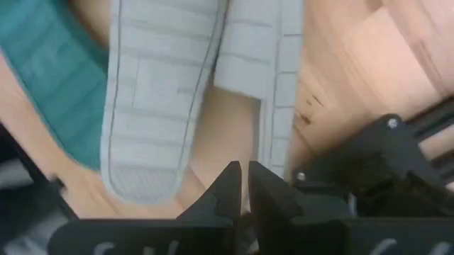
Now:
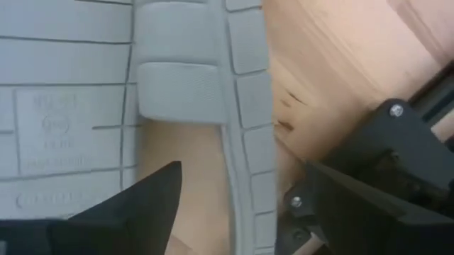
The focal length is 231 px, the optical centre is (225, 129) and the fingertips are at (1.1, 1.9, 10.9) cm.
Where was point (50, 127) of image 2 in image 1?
[154, 84]
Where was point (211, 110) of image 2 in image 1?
[257, 91]
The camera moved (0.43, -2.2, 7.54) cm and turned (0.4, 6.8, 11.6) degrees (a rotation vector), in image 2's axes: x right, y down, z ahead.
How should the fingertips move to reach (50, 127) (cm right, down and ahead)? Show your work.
Same point in image 1: (154, 84)
Lens distortion: small
Corrected for the turn = (154, 84) rotated by (-0.4, -6.8, -11.6) degrees = (115, 102)
Disparity in x = 115 - 50 = 65 px
Pixels from centre = 115 - 225 = -110 px
Depth = (focal length × move right - pixels from centre × move ahead) / disparity = (231 × 0.43 - (-110) × 7.54) / 65 = (99.33 - (-829.4)) / 65 = 928.73 / 65 = 14.3 cm
Right of the camera ≈ -11.0 cm
Down from the camera ≈ -0.1 cm
Offset = (right, down, depth) - fingertips = (-11.0, -0.1, 14.3) - (1.1, 1.9, 10.9) = (-12.1, -2.0, 3.4) cm
Between the fingers? no
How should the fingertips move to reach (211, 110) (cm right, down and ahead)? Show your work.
Same point in image 1: (257, 91)
Lens distortion: small
Corrected for the turn = (257, 91) rotated by (-0.4, -6.8, -11.6) degrees = (222, 90)
Disparity in y = 90 - 110 = -20 px
Pixels from centre = 90 - 129 = -39 px
Depth = (focal length × move down - pixels from centre × move ahead) / disparity = (231 × (-2.2) - (-39) × 7.54) / (-20) = (-508.2 - (-294.06)) / (-20) = -214.14 / (-20) = 10.7 cm
Right of the camera = (x - centre x) × depth / focal length = (211 - 225) × 10.7 / 231 = -0.6 cm
Down from the camera = (y - centre y) × depth / focal length = (110 - 129) × 10.7 / 231 = -0.9 cm
Offset = (right, down, depth) - fingertips = (-0.6, -0.9, 10.7) - (1.1, 1.9, 10.9) = (-1.7, -2.8, -0.2) cm
Between the fingers? no
